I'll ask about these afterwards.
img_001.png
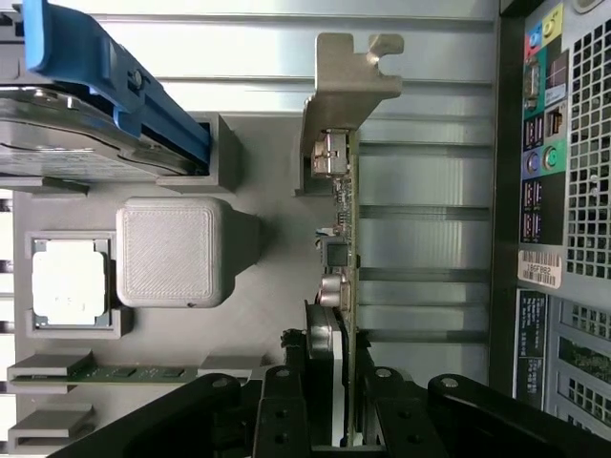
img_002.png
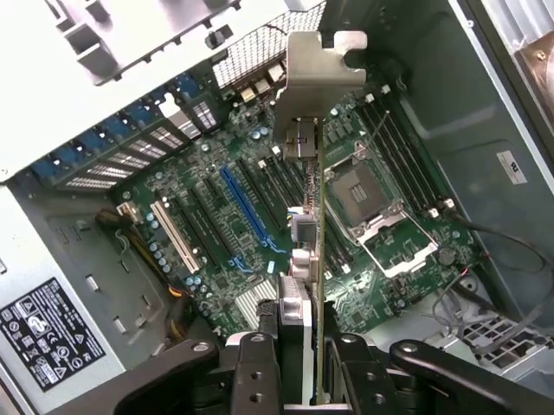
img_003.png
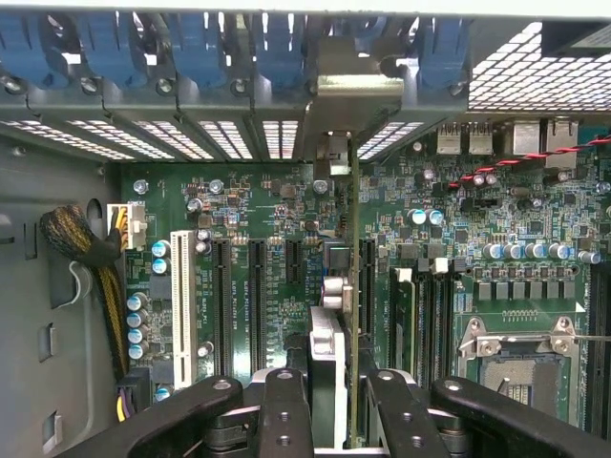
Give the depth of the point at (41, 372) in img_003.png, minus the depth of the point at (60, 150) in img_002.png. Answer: -97 mm.
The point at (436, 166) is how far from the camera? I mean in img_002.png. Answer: 383 mm.
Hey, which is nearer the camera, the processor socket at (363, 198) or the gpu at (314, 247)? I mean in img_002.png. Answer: The gpu.
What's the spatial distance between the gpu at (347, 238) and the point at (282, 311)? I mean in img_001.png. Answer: 113 mm.
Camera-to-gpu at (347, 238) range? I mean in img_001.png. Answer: 141 mm.
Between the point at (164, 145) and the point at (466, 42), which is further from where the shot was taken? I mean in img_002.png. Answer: The point at (164, 145).
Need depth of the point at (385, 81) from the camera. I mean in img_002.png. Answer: 377 mm.
